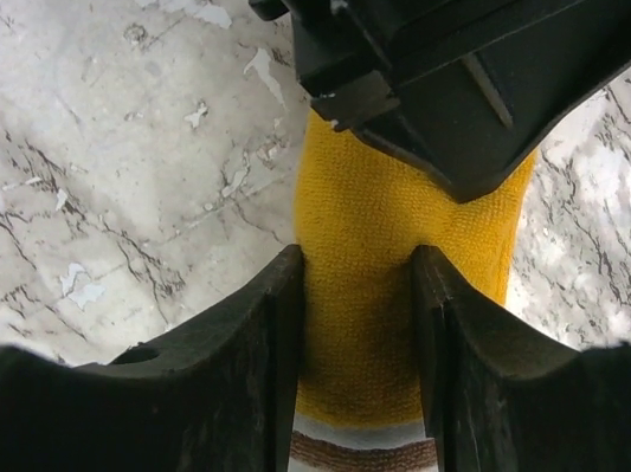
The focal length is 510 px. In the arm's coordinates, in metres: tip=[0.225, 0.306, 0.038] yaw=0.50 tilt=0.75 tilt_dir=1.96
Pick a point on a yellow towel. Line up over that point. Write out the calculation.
Yellow towel: pixel (372, 211)
Where the gripper would land: (361, 254)
Offset right in the image ~ 0.002 m
Offset up in the image ~ 0.015 m
Image right, in the arm's axes = (cos(yaw), sin(yaw)) = (cos(0.50), sin(0.50)) = (0.878, 0.479)
Image up, in the arm's axes = (-sin(yaw), cos(yaw)) = (-0.479, 0.878)
Move = offset right * image right + offset up * image up = 0.002 * (0.878, 0.479) + 0.015 * (-0.479, 0.878) = (-0.005, 0.014) m
Goal = tip + move = (0.225, 0.306) + (-0.005, 0.014) = (0.220, 0.320) m
Length of the move = sqrt((-0.005)**2 + 0.014**2) = 0.015 m
Already lined up (within 0.02 m)? 0.015 < 0.02, so yes
